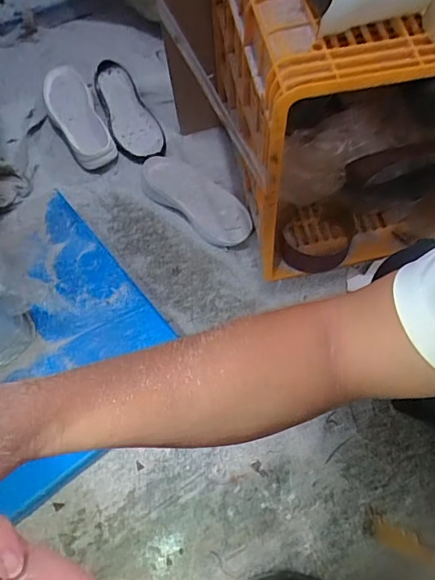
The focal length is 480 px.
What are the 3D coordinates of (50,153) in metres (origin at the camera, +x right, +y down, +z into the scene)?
(-0.378, -0.309, 1.114)

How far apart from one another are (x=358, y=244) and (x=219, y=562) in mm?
610

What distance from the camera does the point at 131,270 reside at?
38.21 inches

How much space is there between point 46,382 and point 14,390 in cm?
1.9

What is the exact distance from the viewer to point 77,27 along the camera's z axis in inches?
49.03

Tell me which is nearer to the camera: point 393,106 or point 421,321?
point 421,321

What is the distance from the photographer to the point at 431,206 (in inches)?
36.11

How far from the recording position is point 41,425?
0.270 meters

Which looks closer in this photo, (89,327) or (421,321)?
(421,321)

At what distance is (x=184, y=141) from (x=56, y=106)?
0.296 metres

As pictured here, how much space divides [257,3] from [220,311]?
0.515 meters

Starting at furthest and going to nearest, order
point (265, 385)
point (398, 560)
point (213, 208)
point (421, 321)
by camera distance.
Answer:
point (213, 208)
point (398, 560)
point (265, 385)
point (421, 321)

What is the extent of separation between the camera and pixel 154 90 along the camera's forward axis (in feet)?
3.881

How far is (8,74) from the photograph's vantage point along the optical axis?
1284 millimetres

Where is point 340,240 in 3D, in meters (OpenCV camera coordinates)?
(0.242, -0.097, 0.938)

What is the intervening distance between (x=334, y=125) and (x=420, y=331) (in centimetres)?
73.5

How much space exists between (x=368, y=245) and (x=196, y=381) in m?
0.693

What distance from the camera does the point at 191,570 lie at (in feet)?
2.462

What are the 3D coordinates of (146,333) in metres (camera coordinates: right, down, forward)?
(-0.127, 0.079, 0.871)

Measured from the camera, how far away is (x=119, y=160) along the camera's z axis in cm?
107.8

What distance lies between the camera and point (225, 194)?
1.009 m

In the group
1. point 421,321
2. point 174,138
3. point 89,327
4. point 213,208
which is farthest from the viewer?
point 174,138
